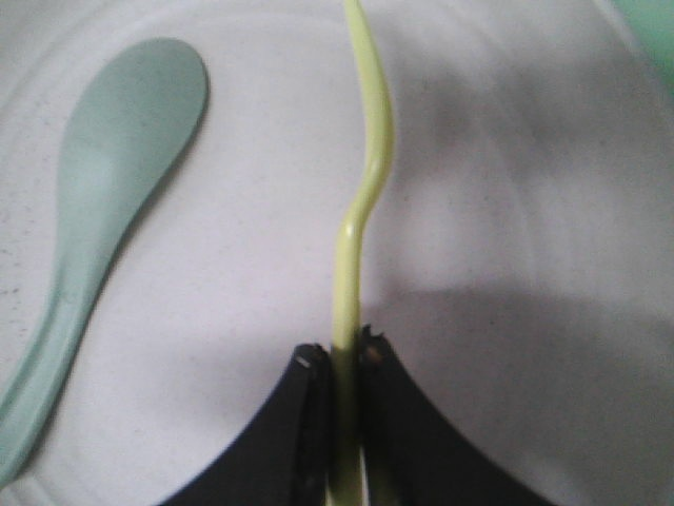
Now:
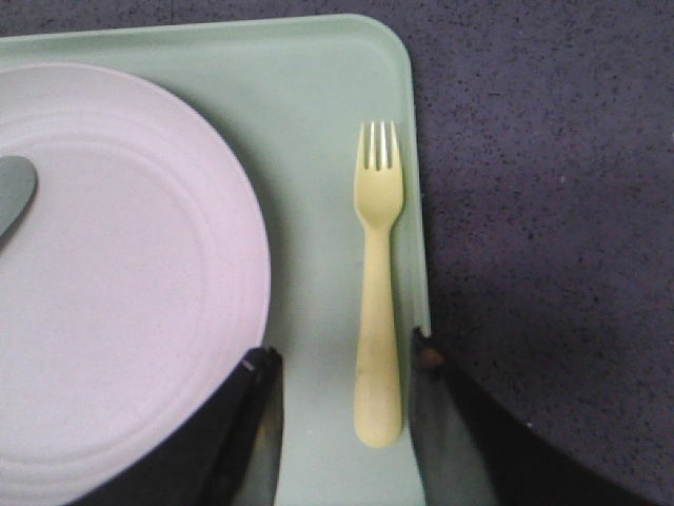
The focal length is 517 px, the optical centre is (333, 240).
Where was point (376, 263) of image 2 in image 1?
out of view
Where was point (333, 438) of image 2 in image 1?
out of view
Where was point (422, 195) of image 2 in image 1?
out of view
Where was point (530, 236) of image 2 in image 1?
out of view
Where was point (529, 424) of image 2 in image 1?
out of view
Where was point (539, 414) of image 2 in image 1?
out of view
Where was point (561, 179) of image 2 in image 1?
out of view
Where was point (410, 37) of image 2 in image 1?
out of view
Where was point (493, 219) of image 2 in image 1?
out of view
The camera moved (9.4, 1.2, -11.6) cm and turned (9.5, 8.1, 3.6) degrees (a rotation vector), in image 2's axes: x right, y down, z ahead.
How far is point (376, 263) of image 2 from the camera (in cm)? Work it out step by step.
Match in image 1: out of view, so can't triangulate
Depth ≈ 25.6 cm
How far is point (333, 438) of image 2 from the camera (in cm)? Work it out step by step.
Match in image 1: out of view, so can't triangulate
Depth ≈ 24.6 cm
